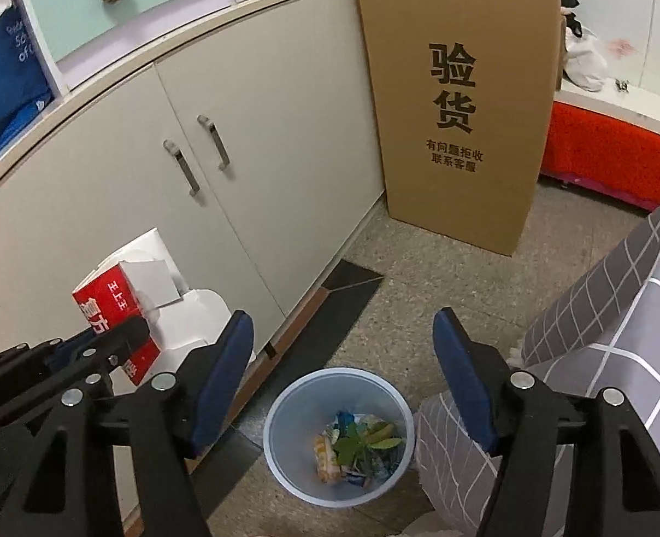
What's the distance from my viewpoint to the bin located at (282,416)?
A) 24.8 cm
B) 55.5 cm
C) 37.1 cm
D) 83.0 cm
B
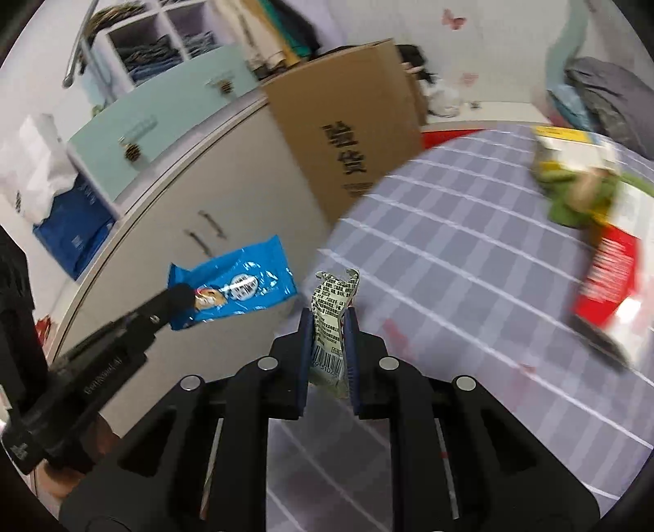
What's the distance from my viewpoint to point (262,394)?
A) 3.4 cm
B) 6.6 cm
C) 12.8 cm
B
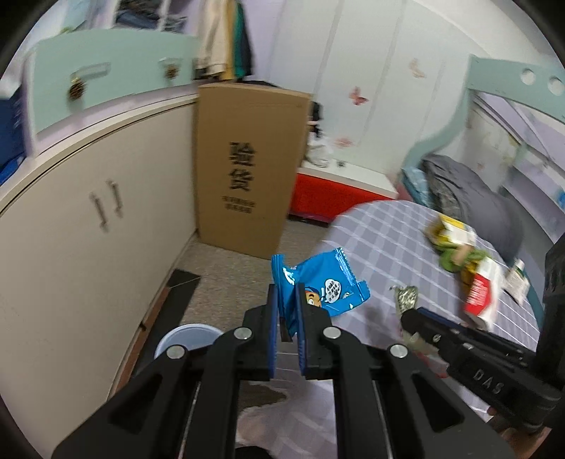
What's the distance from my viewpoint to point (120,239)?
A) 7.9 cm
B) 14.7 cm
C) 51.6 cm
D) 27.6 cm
C
